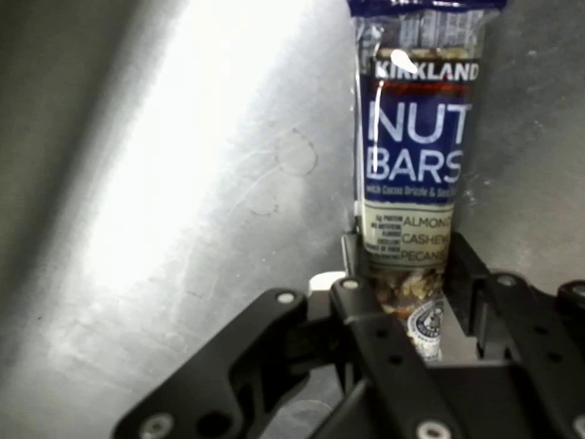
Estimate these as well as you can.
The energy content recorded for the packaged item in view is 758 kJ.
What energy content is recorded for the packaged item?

758 kJ

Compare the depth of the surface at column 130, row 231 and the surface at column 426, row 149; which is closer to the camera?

the surface at column 426, row 149

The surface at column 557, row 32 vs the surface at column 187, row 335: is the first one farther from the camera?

no

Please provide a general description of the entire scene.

A black mechanical gripper is positioned around a Kirkland nut bar in a blue and clear wrapper. The bar lies on a grey, metallic-looking surface that shows a bright reflection on the left and some faint marks.

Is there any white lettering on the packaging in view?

Yes, there is white lettering on the packaging.

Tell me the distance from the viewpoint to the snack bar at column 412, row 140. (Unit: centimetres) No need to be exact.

approx. 14 centimetres

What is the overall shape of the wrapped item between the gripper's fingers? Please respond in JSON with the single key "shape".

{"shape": "elongated rectangle"}

